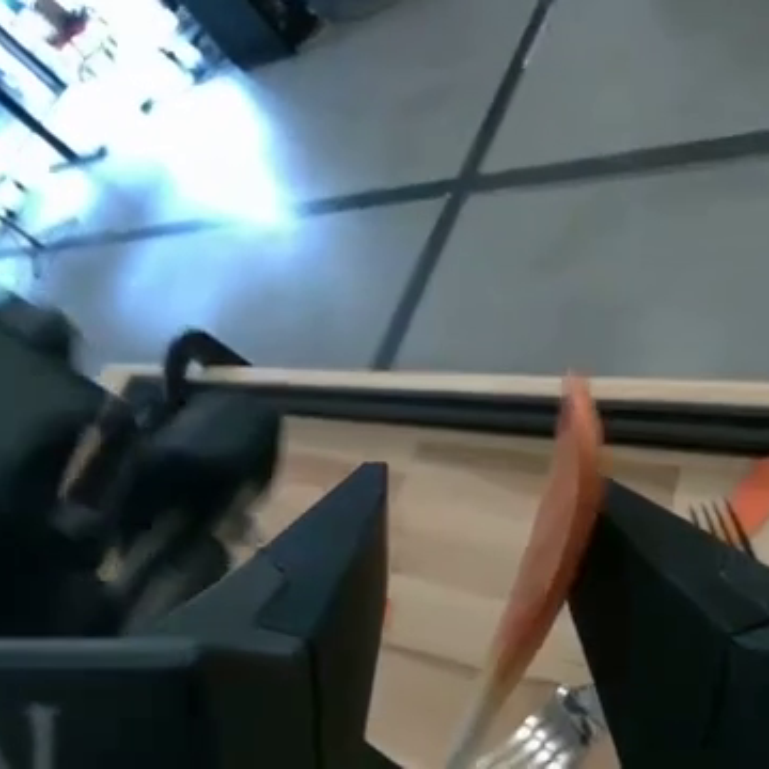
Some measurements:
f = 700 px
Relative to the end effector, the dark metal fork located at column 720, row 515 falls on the right.
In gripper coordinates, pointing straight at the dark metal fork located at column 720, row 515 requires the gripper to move down.
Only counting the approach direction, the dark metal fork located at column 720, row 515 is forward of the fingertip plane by 19 cm.
